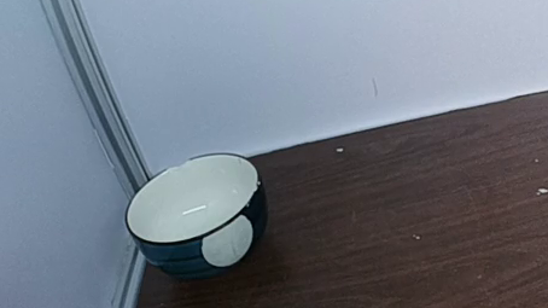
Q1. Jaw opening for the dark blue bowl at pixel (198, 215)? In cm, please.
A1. 10.1

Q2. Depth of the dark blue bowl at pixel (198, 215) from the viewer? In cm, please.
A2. 34.5

